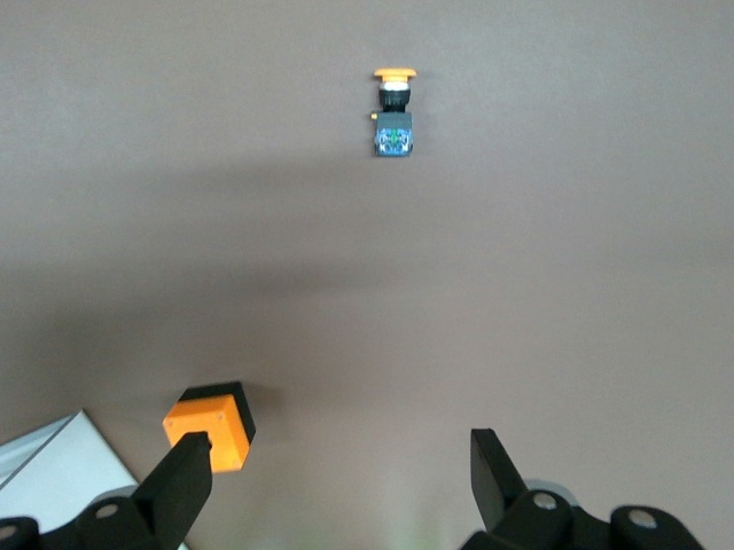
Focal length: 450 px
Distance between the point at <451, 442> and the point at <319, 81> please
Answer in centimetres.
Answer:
approximately 44.3 centimetres
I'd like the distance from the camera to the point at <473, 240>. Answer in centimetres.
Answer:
approximately 46.9 centimetres
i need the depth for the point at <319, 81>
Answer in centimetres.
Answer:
approximately 42.4 centimetres
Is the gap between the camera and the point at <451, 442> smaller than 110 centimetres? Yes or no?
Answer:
yes
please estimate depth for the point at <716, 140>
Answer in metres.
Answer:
approximately 0.428 metres
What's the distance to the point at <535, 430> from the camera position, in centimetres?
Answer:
approximately 54.4 centimetres
